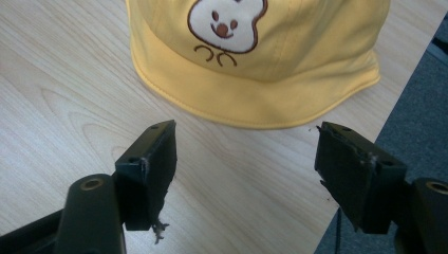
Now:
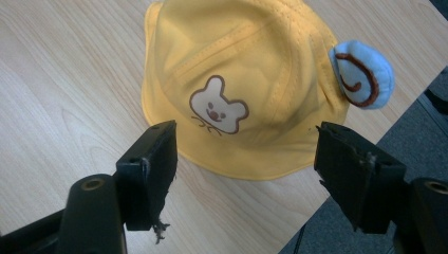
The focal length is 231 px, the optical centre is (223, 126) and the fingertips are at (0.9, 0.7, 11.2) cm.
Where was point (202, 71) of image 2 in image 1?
out of view
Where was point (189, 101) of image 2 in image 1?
[187, 22]
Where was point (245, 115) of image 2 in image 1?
[263, 10]
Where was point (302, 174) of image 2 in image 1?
[341, 110]
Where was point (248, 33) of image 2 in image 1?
out of view
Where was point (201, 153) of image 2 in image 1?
[216, 105]
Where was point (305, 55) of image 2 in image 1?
out of view
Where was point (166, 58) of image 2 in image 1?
out of view
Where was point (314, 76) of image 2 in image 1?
out of view
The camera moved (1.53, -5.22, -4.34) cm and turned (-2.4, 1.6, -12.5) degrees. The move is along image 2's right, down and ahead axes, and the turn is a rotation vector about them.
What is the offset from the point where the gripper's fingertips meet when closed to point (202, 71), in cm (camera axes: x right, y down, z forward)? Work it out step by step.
Match in image 1: out of view, so can't triangulate
Estimated depth ≈ 16.5 cm
Right of the camera = (x - centre x) × depth / focal length = (202 - 223) × 16.5 / 231 = -1.5 cm
Down from the camera = (y - centre y) × depth / focal length = (71 - 126) × 16.5 / 231 = -3.9 cm
From the fingertips = (right, down, depth) - fingertips = (-1.5, -3.9, 16.5) - (0.9, 0.7, 11.2) = (-2.4, -4.6, 5.3) cm
Would closing now pinch that exact spot? no
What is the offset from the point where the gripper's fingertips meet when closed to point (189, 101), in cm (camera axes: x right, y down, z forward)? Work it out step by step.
Match in image 1: (187, 22)
Lens distortion: small
Without the rotation = (187, 22) rotated by (2.4, -1.6, 12.5) degrees = (205, 4)
Disparity in y = 4 - 101 = -97 px
Pixels from centre = 4 - 126 = -122 px
Depth = (focal length × move down - pixels from centre × move ahead) / disparity = (231 × (-5.22) - (-122) × (-4.34)) / (-97) = (-1205.82 - 529.48) / (-97) = -1735.3 / (-97) = 17.9 cm
Right of the camera = (x - centre x) × depth / focal length = (189 - 223) × 17.9 / 231 = -2.6 cm
Down from the camera = (y - centre y) × depth / focal length = (101 - 126) × 17.9 / 231 = -1.9 cm
From the fingertips = (right, down, depth) - fingertips = (-2.6, -1.9, 17.9) - (0.9, 0.7, 11.2) = (-3.5, -2.6, 6.7) cm
Would closing now pinch that exact spot? no
